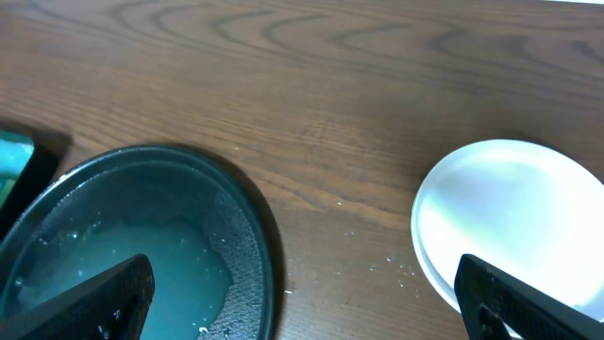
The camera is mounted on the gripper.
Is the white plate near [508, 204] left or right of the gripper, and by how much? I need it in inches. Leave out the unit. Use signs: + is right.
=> 8.5
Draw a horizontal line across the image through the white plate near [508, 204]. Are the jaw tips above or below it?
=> below
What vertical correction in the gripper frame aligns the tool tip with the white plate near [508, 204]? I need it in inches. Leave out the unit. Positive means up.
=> -3.7
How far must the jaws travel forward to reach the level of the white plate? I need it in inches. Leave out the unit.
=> 8.0
